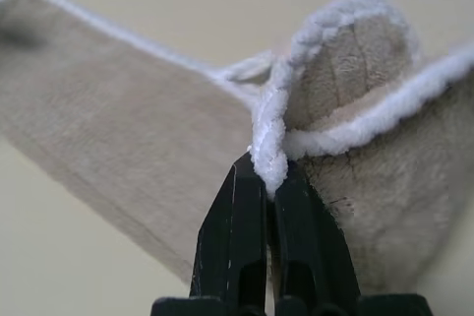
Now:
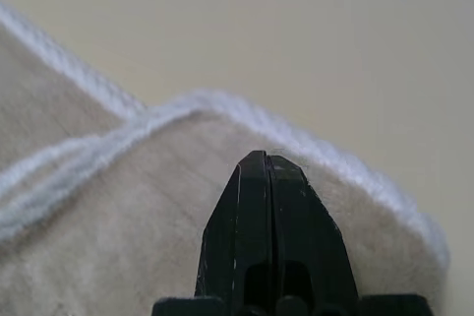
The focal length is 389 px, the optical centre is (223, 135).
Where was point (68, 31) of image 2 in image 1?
[120, 12]
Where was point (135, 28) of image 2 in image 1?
[167, 2]
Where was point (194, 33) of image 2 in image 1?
out of view
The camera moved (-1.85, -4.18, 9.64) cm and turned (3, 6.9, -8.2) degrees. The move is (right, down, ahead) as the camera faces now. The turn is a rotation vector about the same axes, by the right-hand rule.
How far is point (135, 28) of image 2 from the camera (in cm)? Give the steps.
Match in image 1: (167, 2)
Lens distortion: small
With the camera's turn undone = (167, 2) rotated by (-3, -6.9, 8.2) degrees = (138, 12)
Parallax in y = 12 - 28 = -16 px
Pixels from centre = 12 - 135 = -123 px
Depth = (focal length * move down - pixels from centre * move ahead) / parallax = (389 * (-4.18) - (-123) * 9.64) / (-16) = (-1626.02 - (-1185.72)) / (-16) = -440.3 / (-16) = 27.5 cm
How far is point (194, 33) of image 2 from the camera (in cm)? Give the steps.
Match in image 1: out of view, so can't triangulate
Depth by eye ≈ 26.7 cm
